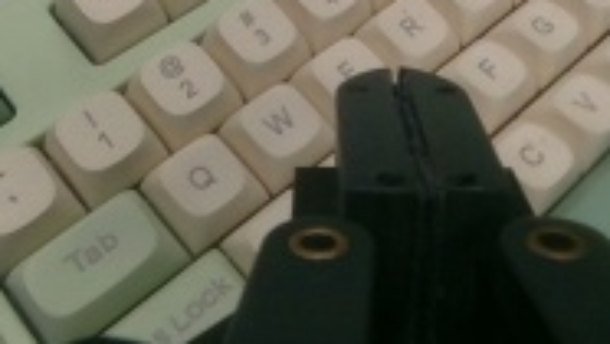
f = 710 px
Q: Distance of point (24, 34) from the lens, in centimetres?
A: 14.9 cm.
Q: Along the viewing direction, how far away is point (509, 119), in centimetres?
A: 15.0 cm.
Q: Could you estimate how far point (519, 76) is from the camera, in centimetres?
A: 14.8 cm.
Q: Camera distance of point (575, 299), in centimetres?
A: 6.1 cm.
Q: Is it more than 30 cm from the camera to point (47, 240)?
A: Nope.
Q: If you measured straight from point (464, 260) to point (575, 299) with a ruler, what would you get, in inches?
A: 0.6 in.
